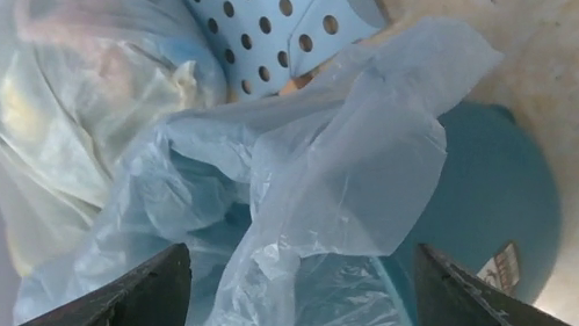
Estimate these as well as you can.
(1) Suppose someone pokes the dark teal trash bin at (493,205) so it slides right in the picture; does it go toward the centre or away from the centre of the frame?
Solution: away from the centre
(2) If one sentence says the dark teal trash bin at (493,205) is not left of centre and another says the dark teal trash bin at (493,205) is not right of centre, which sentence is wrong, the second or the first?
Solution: the second
